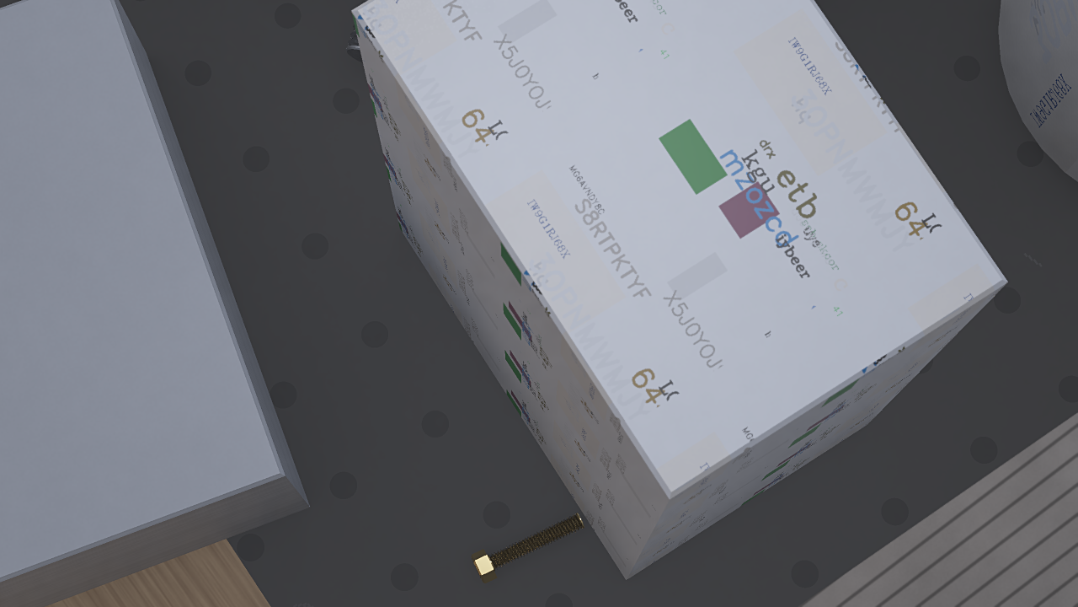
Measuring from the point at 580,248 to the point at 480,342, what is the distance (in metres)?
0.148

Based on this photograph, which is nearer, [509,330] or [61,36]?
[509,330]

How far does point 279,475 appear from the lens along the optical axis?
1.599ft

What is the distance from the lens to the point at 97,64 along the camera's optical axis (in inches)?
19.81

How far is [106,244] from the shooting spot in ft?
1.627

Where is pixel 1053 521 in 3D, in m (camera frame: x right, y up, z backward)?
(0.259, -0.109, -1.214)

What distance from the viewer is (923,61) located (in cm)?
56.7

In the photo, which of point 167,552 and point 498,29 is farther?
point 167,552

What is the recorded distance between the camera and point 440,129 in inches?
15.51

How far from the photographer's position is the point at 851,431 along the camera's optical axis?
53.2cm

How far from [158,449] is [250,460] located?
19 millimetres

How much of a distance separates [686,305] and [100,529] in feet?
0.505

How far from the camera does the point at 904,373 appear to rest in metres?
0.452

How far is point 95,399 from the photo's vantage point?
1.606 ft

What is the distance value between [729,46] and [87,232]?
6.36 inches

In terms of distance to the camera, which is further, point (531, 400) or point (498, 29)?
point (531, 400)

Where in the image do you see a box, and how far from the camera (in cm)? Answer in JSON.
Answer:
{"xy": [668, 237], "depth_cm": 39.1}

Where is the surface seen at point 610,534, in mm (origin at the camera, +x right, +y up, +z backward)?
(15, -49, -513)
